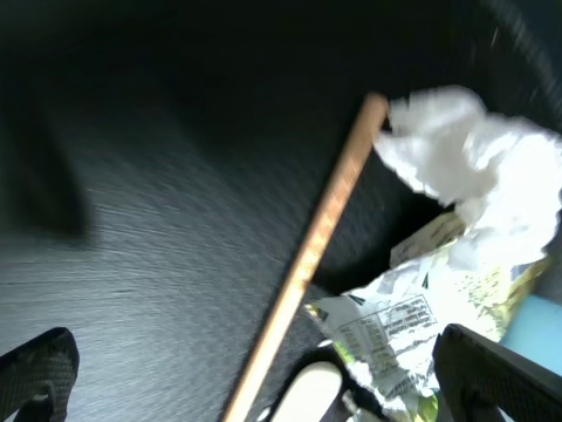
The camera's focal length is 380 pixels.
Please report the distance between the lens and point (412, 382). (Unit: inches) Round it. Reply in plain English.
=> I'd say 5in.
Tell me how far into the scene point (64, 192) sits, measured from the camera. (Unit: inches) Round it. Reply in plain English.
=> Close to 4in.
Report the depth value at point (97, 172). (Unit: inches) Round it. Reply in plain English.
=> It's about 4in away.
Of point (193, 154) and point (447, 368), which has the smaller depth? Reply in plain English.
=> Point (447, 368) is closer.
What's the distance from my viewpoint to point (232, 38), in inches? Round it. Reply in plain English.
=> Point (232, 38) sits about 4in away.
What is the direct line distance between point (232, 38) and point (412, 382), in inches? Round it. Reply in plain English.
=> That's roughly 5in.
